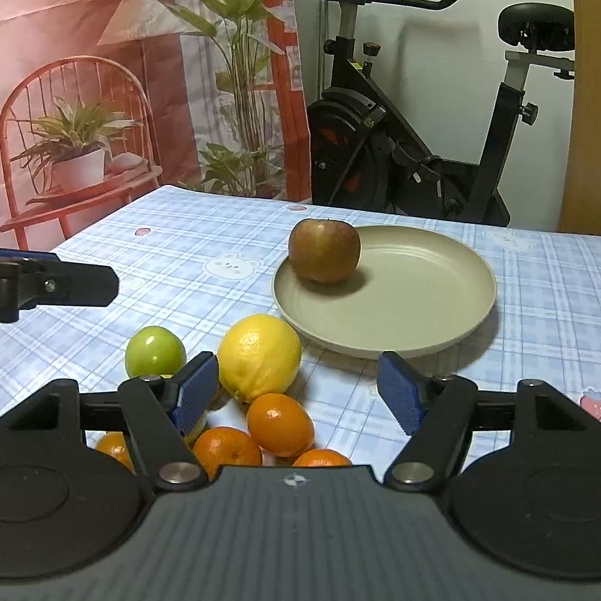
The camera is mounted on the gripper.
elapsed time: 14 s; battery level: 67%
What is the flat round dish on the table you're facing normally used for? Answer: A plate is normally used for serving or holding food.
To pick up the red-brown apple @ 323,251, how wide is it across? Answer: Approximately 6.3 cm
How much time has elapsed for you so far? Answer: 14 seconds
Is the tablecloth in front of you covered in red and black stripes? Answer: No, the tablecloth has a light blue and white plaid pattern.
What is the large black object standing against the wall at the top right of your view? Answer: It is an exercise bike.
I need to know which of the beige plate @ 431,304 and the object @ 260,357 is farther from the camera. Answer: The beige plate
